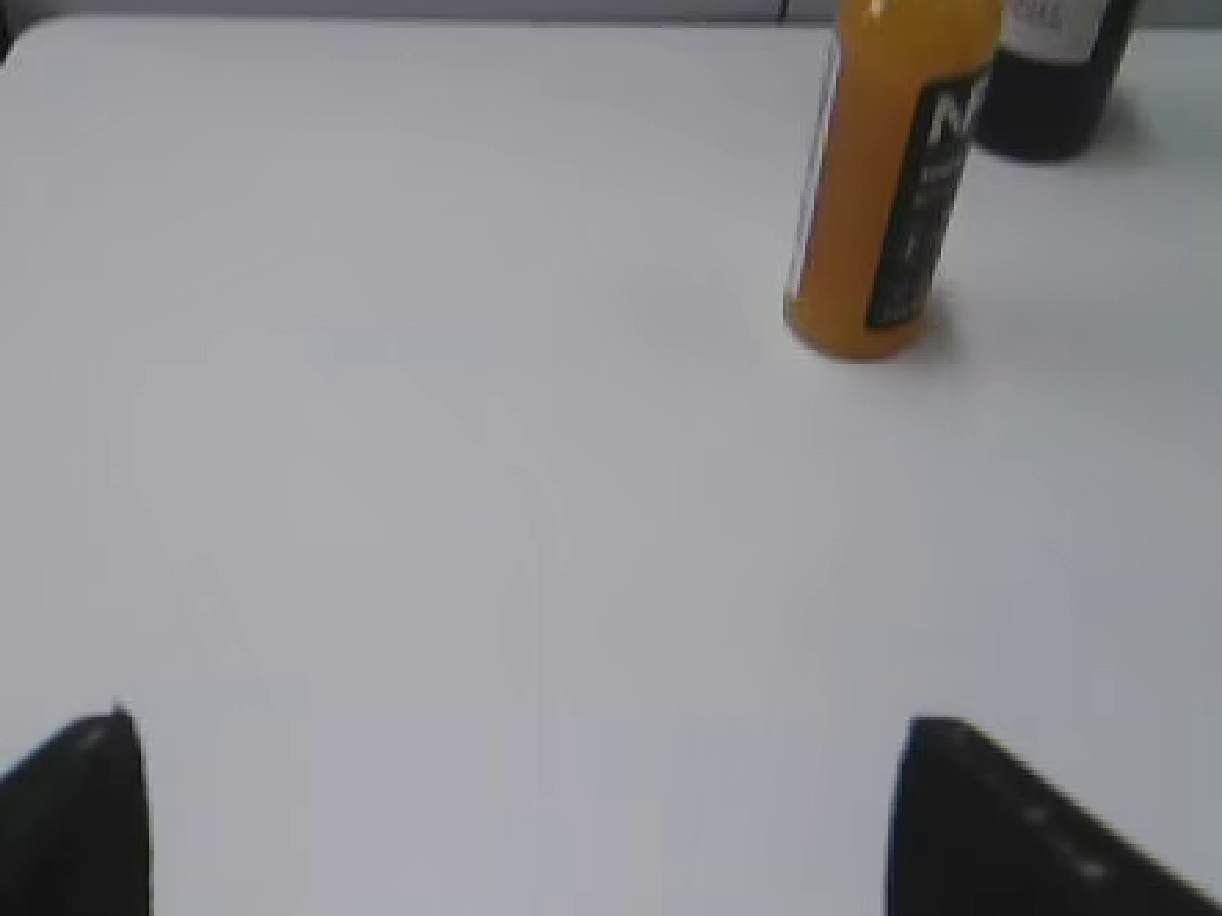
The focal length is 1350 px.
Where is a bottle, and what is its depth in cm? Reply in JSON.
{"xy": [917, 20], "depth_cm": 39.2}
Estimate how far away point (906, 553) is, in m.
0.415
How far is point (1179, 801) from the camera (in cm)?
35.5
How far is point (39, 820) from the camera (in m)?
0.096
